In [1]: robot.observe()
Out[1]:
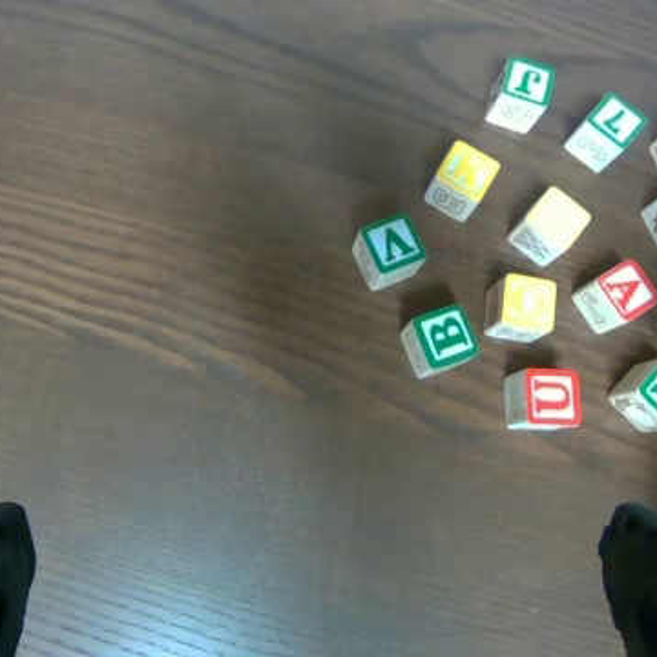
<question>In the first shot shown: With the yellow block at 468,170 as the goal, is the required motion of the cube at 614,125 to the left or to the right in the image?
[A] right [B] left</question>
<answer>[B] left</answer>
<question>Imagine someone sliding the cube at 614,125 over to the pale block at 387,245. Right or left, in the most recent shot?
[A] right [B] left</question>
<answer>[B] left</answer>
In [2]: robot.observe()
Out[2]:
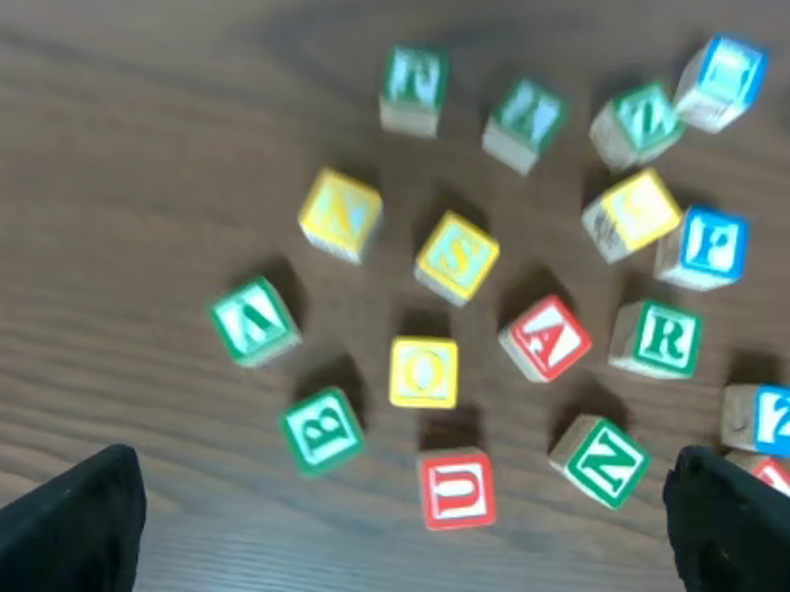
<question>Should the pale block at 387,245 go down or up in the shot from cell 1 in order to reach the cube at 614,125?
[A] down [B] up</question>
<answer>[B] up</answer>
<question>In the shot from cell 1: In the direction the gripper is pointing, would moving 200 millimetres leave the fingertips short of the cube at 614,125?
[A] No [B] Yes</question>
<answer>[B] Yes</answer>
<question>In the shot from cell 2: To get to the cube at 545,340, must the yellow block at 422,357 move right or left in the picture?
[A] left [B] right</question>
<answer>[B] right</answer>
